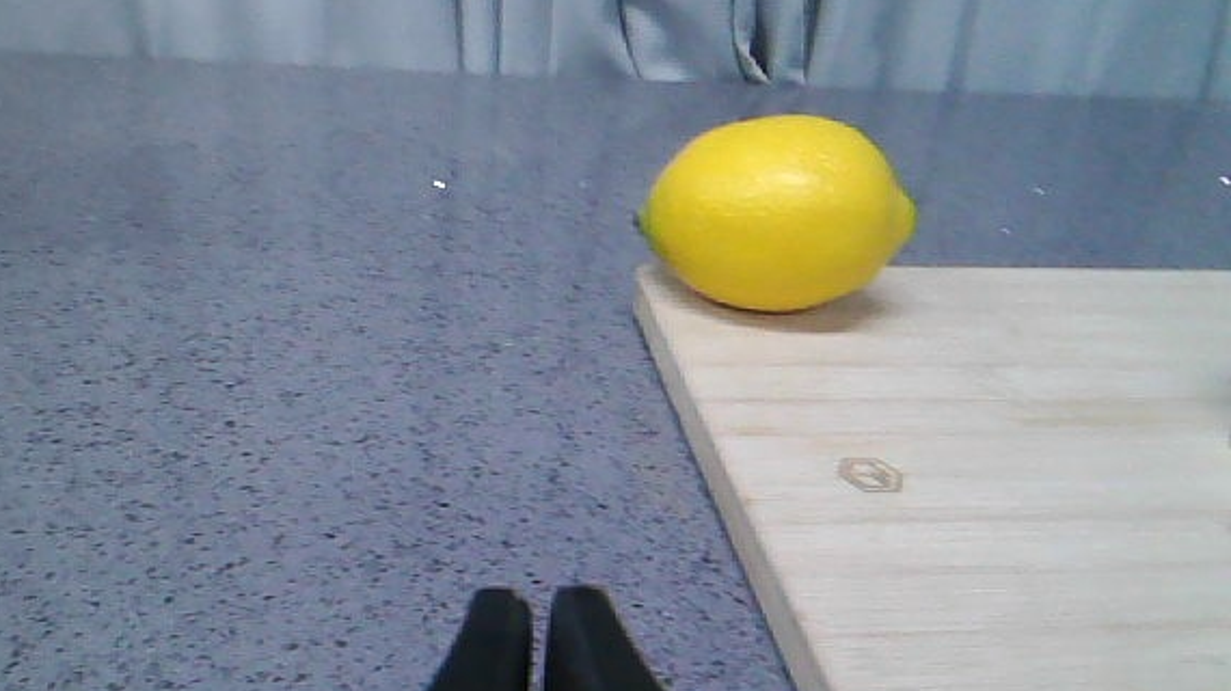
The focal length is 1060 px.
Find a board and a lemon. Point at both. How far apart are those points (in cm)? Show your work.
Board: at (964, 465), depth ~ 30.6 cm
Lemon: at (778, 212), depth ~ 34.2 cm
Gap in the image plane ~ 8.9 cm
Depth gap = 34.2 - 30.6 = 3.6 cm
Total distance = sqrt(gap in the image plane**2 + depth gap**2) = sqrt(8.9**2 + 3.6**2) = 9.6 cm
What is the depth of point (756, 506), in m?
0.28
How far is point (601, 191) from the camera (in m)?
0.53
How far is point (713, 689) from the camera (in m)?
0.25
